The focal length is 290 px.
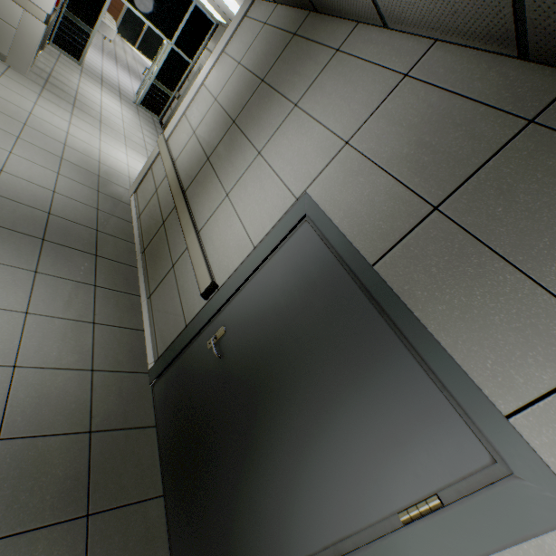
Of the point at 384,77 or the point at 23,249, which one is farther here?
the point at 23,249

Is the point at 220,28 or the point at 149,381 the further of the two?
the point at 220,28

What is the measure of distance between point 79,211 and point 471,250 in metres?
4.22

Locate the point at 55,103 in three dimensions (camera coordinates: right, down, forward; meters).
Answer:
(-4.12, -3.24, 5.34)

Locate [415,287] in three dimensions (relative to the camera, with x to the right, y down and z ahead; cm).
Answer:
(64, 4, 136)

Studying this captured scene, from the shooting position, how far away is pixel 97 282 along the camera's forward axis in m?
3.09

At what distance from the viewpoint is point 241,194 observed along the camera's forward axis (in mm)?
2592

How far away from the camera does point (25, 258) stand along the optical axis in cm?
272

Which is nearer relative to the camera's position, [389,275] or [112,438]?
[389,275]

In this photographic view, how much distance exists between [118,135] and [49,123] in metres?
1.72

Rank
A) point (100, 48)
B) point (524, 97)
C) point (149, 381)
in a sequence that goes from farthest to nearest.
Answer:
point (100, 48), point (149, 381), point (524, 97)

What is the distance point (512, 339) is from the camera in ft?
3.53

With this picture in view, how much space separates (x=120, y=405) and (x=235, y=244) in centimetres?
161

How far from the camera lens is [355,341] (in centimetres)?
147

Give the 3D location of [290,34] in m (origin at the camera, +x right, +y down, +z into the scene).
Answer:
(0.12, -2.38, 2.81)

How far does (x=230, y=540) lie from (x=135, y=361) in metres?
1.68

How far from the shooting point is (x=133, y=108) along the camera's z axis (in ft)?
28.0

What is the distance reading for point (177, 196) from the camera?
3406 mm

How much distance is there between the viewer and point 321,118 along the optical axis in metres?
2.14

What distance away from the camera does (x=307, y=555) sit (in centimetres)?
134

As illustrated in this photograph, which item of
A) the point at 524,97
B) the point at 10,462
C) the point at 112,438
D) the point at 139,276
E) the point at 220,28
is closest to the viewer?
the point at 524,97

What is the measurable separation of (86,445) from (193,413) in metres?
0.73

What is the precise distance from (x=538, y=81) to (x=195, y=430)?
2737 millimetres
